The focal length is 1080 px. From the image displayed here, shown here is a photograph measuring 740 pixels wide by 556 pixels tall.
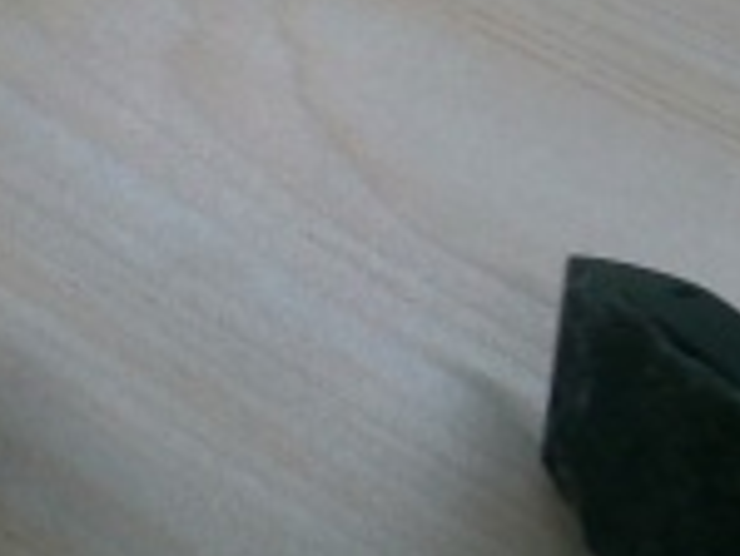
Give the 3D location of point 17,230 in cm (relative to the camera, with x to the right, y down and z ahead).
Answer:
(-3.8, -0.5, 11.3)

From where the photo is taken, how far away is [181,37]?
0.421ft

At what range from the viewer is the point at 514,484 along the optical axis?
11.0 centimetres

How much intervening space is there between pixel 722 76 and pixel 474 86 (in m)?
0.029

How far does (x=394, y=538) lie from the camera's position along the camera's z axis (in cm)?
10.6

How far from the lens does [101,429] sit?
0.347 feet

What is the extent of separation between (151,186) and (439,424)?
0.040 m

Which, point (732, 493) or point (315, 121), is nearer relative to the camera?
point (732, 493)

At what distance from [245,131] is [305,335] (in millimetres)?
26

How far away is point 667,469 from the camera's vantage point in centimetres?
8.3

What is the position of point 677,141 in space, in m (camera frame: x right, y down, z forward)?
(0.034, -0.016, 0.132)

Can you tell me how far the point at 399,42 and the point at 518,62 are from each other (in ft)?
0.047

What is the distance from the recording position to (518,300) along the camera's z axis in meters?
0.120

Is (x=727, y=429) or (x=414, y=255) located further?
(x=414, y=255)

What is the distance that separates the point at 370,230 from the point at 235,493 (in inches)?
1.30

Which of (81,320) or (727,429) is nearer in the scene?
(727,429)

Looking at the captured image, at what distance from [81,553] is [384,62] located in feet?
0.221

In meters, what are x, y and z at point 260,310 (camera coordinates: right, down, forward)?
(-0.012, 0.003, 0.114)

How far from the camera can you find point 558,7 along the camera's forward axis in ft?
0.457

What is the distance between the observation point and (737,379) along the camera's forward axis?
77mm

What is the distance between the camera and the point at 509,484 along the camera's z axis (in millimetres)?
110
